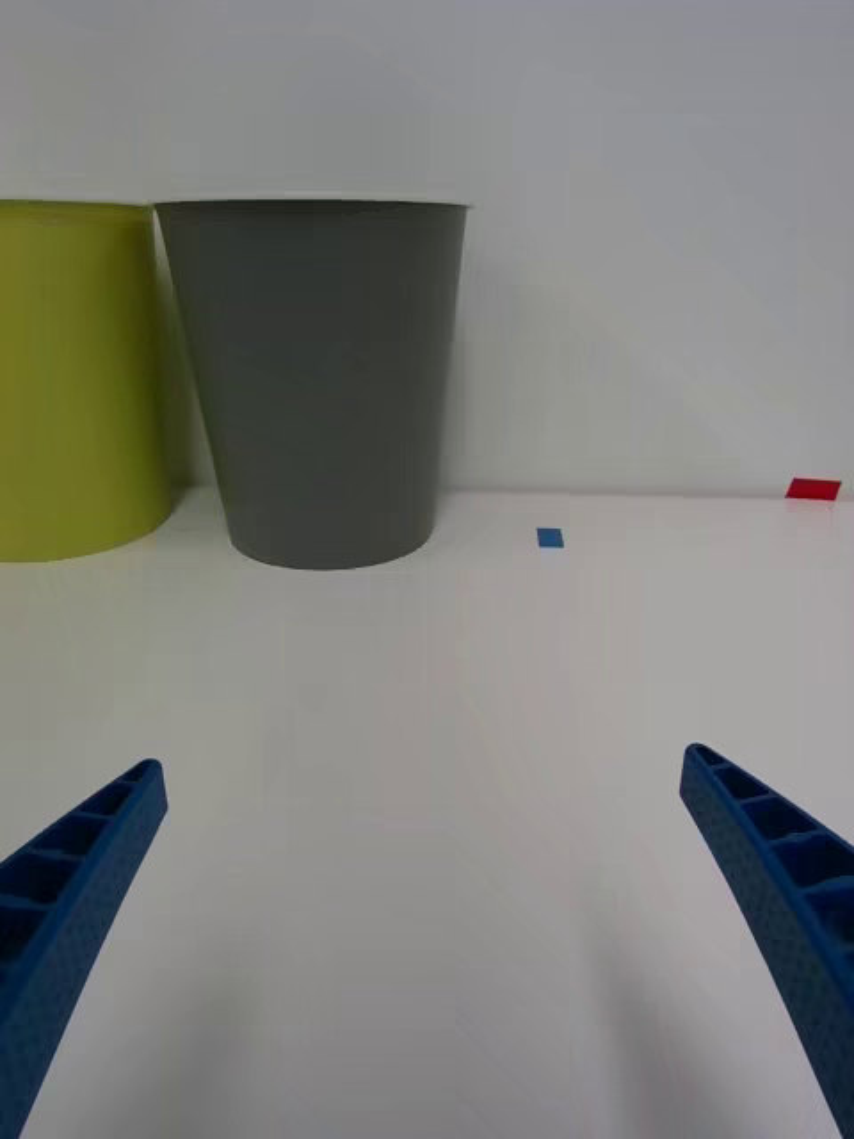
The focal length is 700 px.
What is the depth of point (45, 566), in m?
0.485
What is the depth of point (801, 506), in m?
0.620
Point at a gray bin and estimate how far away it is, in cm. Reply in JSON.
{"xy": [321, 369], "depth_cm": 41.2}
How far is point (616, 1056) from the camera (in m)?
0.195
